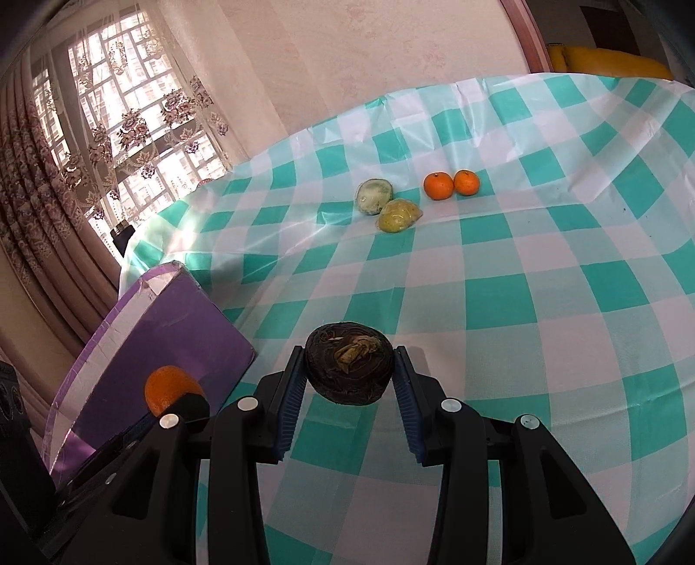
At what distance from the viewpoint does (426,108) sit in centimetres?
35.4

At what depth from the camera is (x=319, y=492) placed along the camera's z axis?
135 mm

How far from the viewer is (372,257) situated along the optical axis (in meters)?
0.321

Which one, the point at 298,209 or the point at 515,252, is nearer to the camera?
the point at 515,252

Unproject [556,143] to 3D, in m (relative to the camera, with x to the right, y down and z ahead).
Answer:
(0.300, -0.210, 0.257)

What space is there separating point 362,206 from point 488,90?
294 mm

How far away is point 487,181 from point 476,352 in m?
0.283

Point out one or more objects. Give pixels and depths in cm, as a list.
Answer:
- teal-and-white checked tablecloth (543,278): 18.5 cm
- dark brown fruit (350,370): 10.7 cm

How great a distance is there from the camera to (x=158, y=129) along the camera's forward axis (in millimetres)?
818

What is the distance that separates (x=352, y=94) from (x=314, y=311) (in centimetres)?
91.7

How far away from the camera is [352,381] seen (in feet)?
0.348

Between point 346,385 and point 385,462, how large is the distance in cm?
7.7

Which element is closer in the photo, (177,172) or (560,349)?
(560,349)

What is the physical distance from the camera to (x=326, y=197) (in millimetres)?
460

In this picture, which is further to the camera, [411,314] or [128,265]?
[128,265]

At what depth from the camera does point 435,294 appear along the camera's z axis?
23.0cm

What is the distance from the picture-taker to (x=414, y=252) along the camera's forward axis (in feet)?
0.949

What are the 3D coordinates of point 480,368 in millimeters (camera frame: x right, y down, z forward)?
(88, 54, 159)
